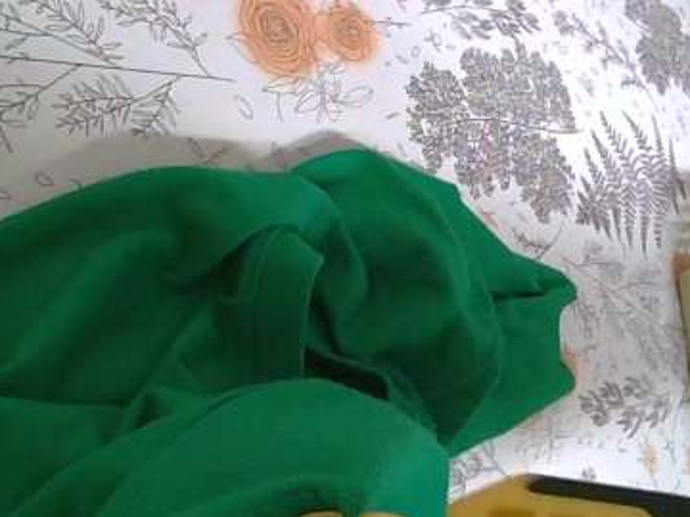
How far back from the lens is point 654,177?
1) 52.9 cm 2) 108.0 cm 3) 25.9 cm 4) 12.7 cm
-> 1
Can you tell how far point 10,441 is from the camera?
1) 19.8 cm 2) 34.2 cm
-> 1
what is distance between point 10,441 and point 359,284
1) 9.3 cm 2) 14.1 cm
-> 2
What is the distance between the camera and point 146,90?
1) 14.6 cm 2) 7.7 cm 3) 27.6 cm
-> 3
